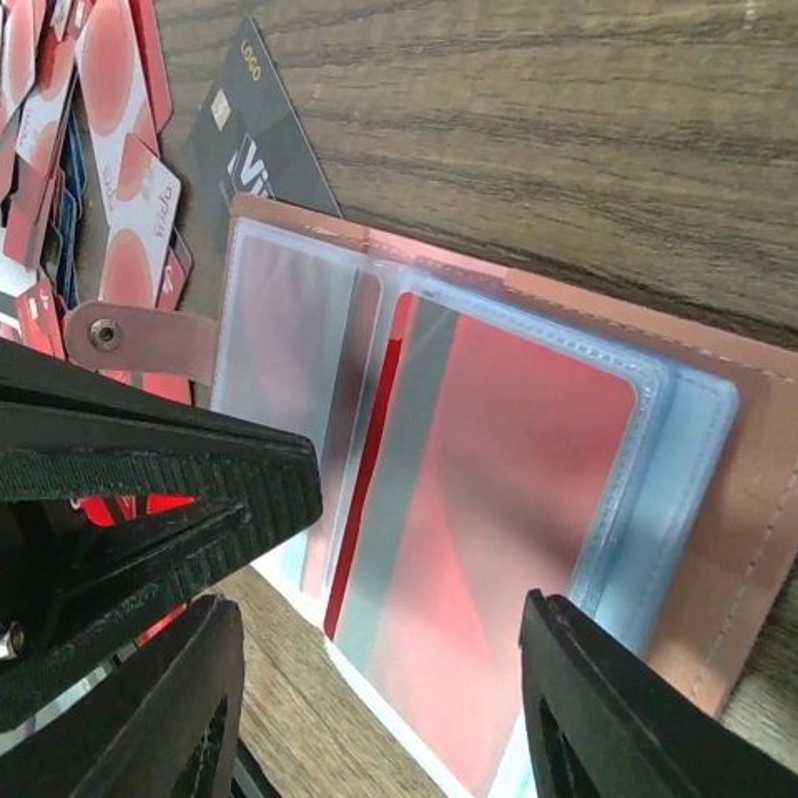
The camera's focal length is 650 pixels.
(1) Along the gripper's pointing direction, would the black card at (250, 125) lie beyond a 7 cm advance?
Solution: Yes.
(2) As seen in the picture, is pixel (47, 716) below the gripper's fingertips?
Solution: Yes.
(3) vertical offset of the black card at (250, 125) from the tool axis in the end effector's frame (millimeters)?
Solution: 64 mm up.
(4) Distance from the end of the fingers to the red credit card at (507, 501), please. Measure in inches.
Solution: Around 1.3 in.
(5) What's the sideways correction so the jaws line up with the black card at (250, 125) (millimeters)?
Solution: 39 mm left.
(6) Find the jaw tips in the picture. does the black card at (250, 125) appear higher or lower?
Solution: Higher.
